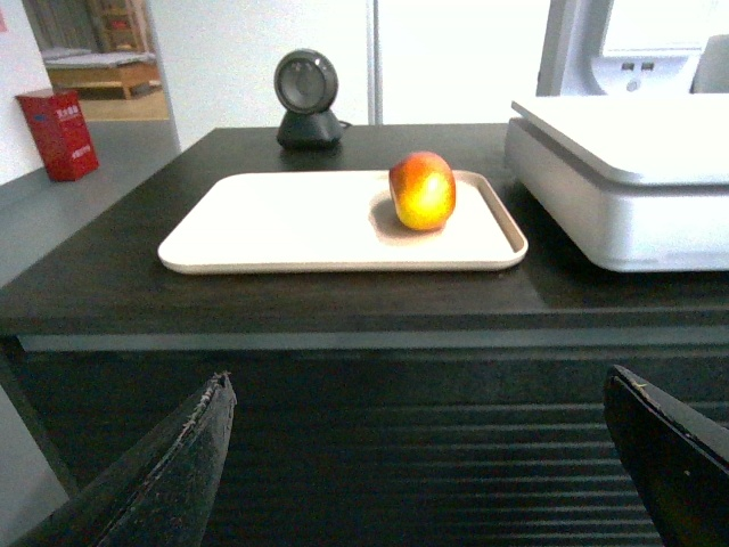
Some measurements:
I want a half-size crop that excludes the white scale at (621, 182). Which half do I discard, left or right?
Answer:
Right.
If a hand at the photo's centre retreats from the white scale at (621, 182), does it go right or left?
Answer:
Left.
